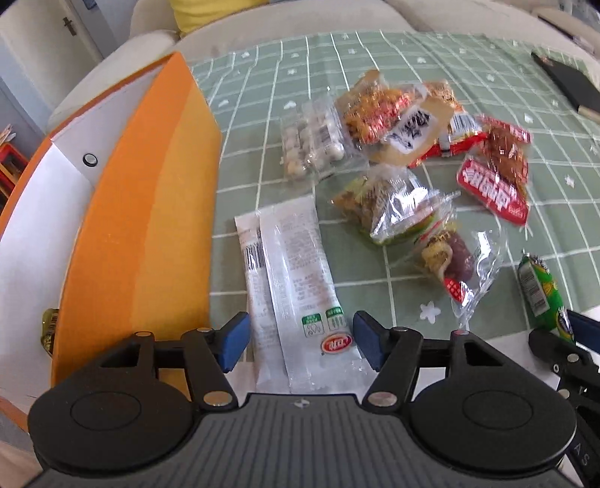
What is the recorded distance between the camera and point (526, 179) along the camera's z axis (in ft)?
0.590

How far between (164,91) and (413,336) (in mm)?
217

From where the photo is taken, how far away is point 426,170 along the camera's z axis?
0.210 meters

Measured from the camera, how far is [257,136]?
27.7 centimetres

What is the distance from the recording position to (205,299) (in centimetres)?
19.1

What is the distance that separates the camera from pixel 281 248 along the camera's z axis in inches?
7.45

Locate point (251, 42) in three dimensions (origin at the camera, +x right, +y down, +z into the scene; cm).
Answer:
(-10.4, -43.1, 45.4)

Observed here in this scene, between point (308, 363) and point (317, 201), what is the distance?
123mm

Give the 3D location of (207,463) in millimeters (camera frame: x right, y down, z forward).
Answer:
(-18, 40, 39)

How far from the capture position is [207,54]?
1.558 feet

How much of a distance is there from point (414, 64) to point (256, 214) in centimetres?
31.6

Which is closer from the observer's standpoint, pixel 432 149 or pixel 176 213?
pixel 176 213

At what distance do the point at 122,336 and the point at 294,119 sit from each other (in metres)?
0.227

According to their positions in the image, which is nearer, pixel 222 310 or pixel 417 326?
pixel 417 326

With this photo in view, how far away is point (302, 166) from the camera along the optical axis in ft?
0.709

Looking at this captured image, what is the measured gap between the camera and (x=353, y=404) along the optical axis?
58 millimetres

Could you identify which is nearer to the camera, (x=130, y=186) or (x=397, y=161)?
(x=130, y=186)
